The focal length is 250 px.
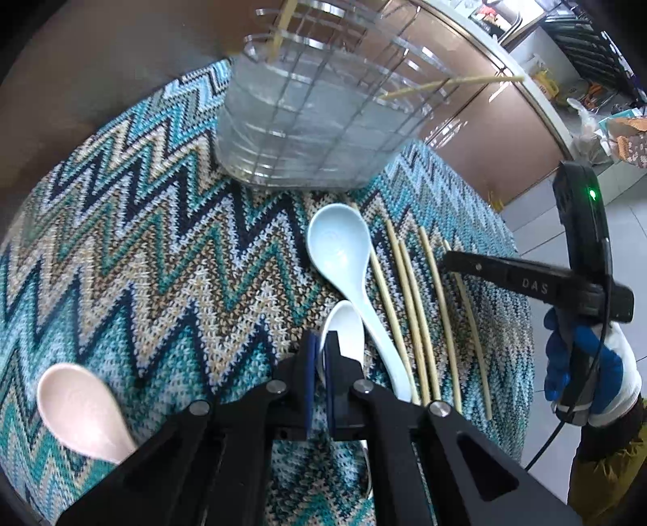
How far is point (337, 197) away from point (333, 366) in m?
0.148

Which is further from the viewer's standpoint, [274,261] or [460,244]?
[460,244]

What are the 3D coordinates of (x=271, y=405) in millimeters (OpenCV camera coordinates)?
(-16, 43, 72)

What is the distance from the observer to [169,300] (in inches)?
4.62

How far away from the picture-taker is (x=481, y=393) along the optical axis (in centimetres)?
18.9

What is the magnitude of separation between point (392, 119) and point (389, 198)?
106 millimetres

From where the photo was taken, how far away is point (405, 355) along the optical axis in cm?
16.2

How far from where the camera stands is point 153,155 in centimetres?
14.1

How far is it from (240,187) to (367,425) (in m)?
0.162

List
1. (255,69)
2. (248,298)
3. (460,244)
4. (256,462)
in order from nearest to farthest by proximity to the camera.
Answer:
(256,462)
(255,69)
(248,298)
(460,244)

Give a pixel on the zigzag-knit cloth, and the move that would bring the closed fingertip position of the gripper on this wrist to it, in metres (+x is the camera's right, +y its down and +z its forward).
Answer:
(141, 251), offset (-0.104, -0.047, -0.012)

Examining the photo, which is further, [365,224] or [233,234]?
[365,224]

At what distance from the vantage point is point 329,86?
0.099 m

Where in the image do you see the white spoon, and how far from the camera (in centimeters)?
(347,328), 13.8 centimeters

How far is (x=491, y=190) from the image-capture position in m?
0.836

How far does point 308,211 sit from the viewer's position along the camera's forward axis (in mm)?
181

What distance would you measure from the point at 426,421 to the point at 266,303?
0.349 feet

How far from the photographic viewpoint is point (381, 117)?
0.415 feet

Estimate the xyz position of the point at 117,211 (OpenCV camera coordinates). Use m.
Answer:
(-0.131, -0.040, 0.117)
